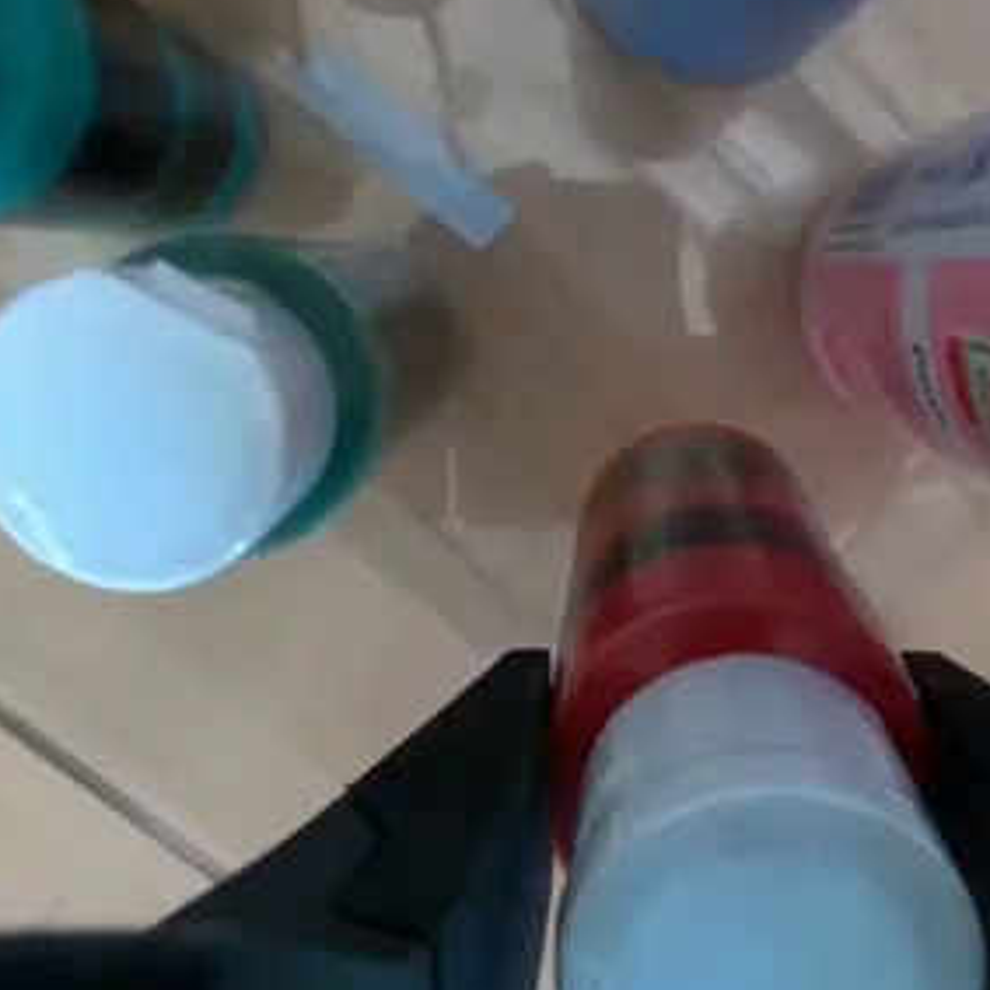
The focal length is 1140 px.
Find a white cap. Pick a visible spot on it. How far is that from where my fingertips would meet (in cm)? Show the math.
Where the fingertips would meet: at (737, 705), depth ~ 10.9 cm
White cap: at (148, 400), depth ~ 9.2 cm
Forward = object depth - fingertip depth = 9.2 - 10.9 = -1.7 cm
Right of the fingertips ~ -4.9 cm
Down from the fingertips ~ -2.7 cm
Distance = sqrt(forward**2 + right**2 + down**2) = sqrt((-1.7)**2 + (-4.9)**2 + (-2.7)**2) = 5.8 cm
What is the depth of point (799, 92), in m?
0.188
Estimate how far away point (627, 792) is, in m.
0.072
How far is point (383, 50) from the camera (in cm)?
18.5
